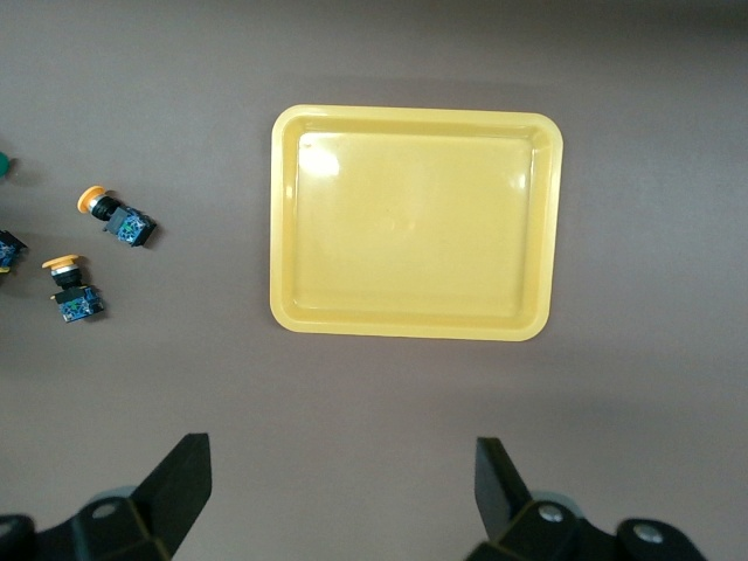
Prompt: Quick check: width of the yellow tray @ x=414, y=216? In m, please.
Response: 0.338

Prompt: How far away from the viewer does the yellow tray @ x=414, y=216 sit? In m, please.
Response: 0.556

